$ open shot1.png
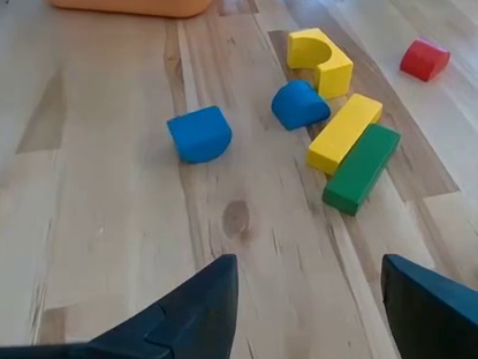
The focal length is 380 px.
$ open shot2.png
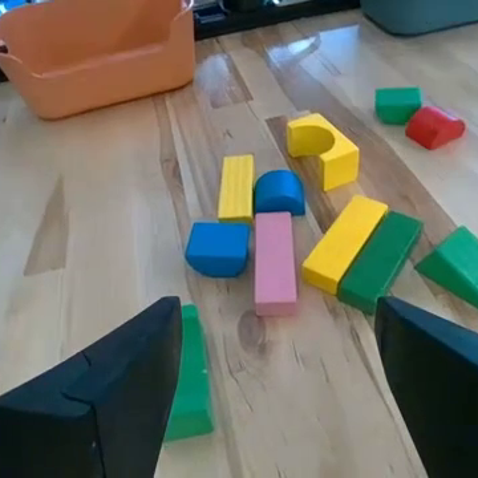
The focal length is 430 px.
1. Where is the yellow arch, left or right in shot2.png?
right
